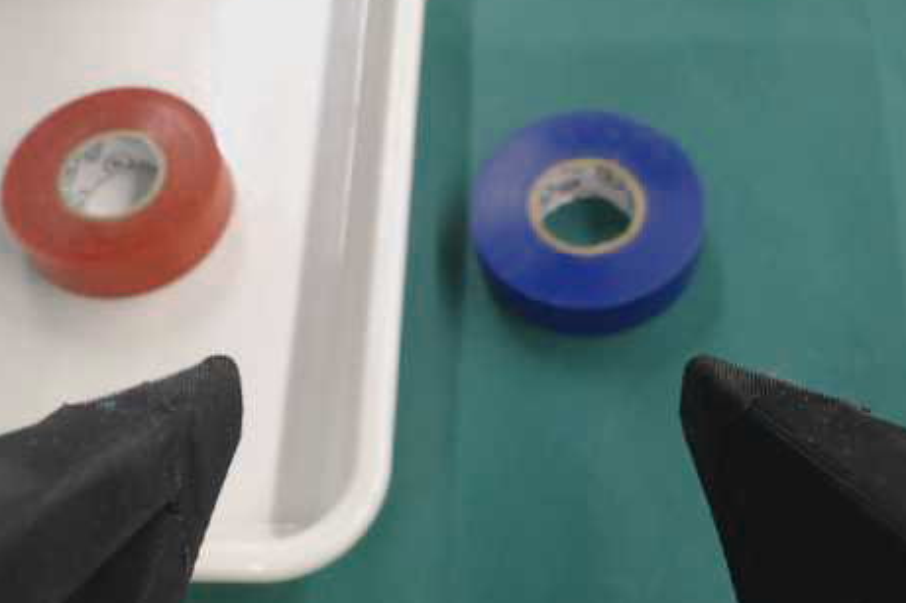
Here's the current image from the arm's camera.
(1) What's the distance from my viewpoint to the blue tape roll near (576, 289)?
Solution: Around 387 millimetres
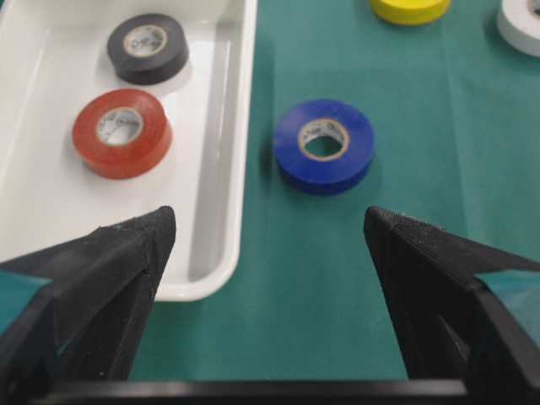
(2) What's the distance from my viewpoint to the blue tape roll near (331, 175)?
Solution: Around 386 millimetres
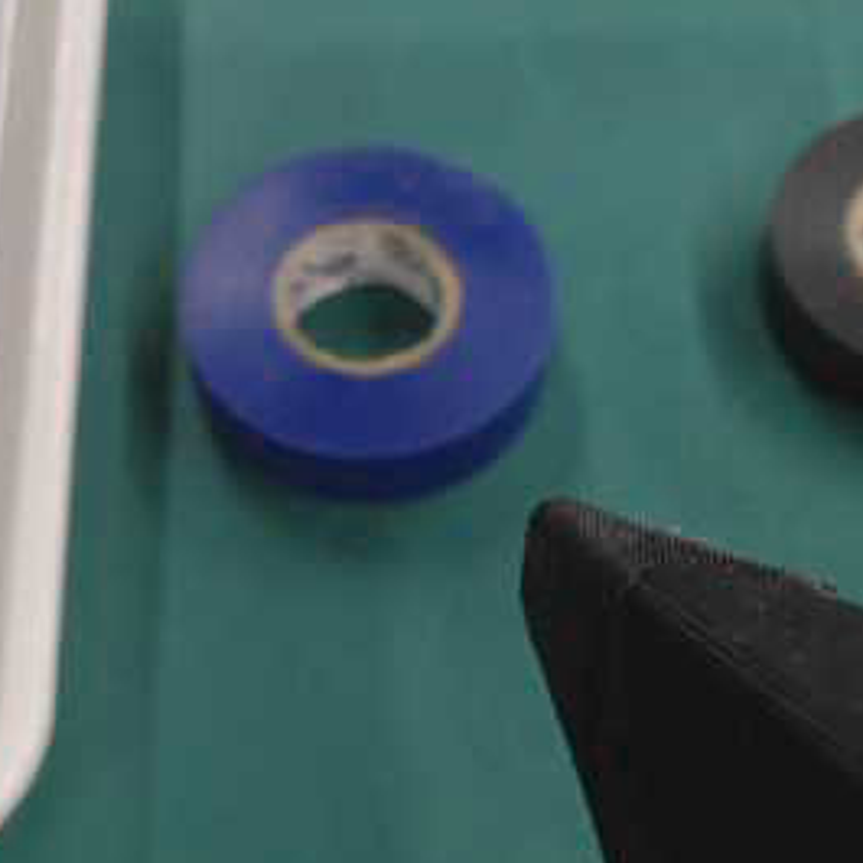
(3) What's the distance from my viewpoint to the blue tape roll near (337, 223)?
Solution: Around 425 millimetres
